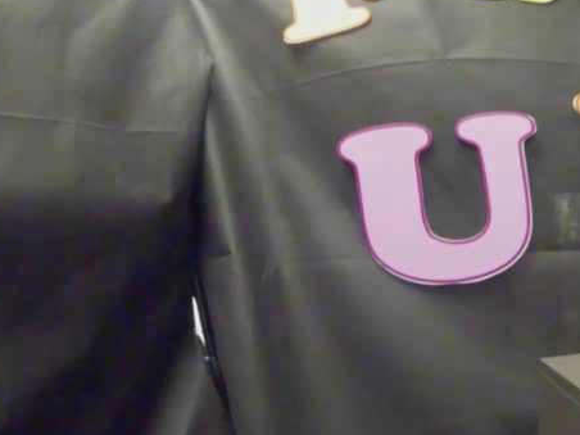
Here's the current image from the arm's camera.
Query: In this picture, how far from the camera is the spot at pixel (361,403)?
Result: 0.359 m
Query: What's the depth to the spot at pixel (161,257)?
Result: 0.404 m
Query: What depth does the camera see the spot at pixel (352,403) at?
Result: 0.361 m
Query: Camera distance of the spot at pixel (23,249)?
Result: 0.318 m
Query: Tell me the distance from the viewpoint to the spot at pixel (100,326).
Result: 0.356 m
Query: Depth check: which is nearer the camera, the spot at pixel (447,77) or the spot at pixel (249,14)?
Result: the spot at pixel (447,77)
